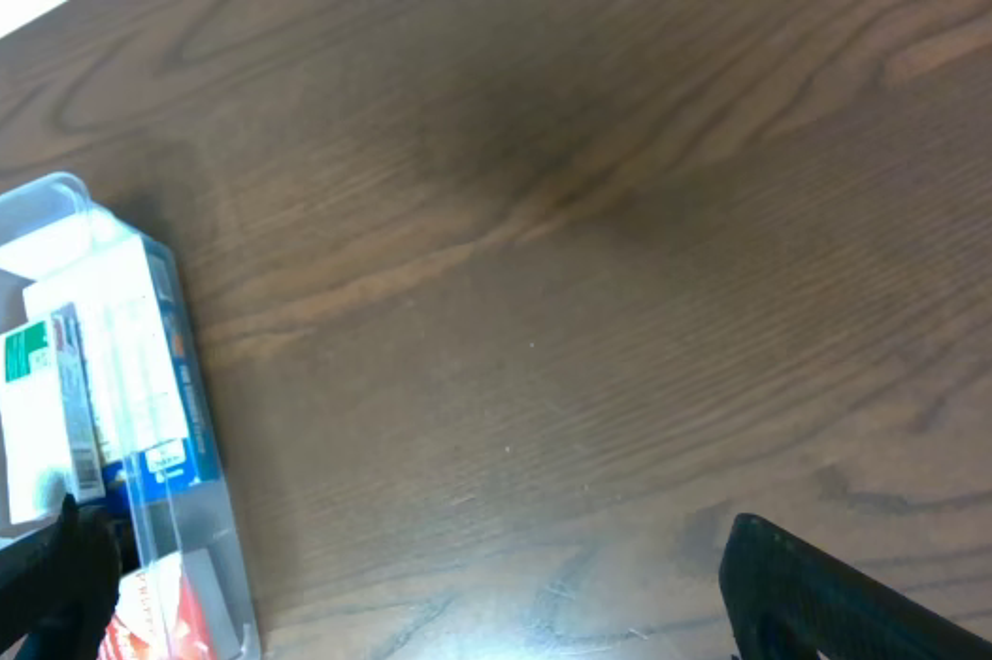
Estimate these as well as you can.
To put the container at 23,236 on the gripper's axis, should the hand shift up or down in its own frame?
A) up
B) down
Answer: B
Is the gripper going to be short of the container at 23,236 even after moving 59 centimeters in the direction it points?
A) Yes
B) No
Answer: B
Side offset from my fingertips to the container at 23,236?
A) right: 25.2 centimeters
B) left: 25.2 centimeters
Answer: B
